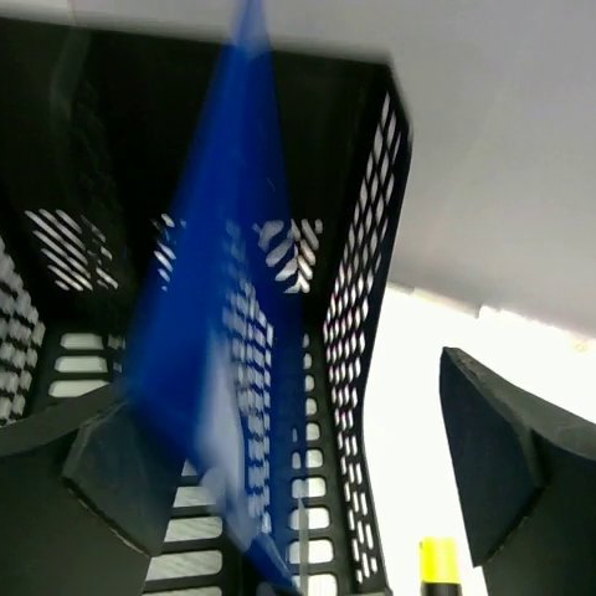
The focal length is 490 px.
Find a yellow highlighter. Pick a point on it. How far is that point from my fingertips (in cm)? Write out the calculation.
Where the fingertips would meet: at (318, 357), depth: about 14.9 cm
Yellow highlighter: at (432, 553), depth: about 36.6 cm
Ahead = object depth - fingertip depth = 36.6 - 14.9 = 21.7 cm
Right of the fingertips: about 7.9 cm
Down from the fingertips: about 17.3 cm
Straight-line distance = sqrt(ahead^2 + right^2 + down^2) = sqrt(21.7^2 + 7.9^2 + 17.3^2) = 28.9 cm
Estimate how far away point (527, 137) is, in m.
0.410
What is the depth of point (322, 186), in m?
0.344
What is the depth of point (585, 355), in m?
0.535
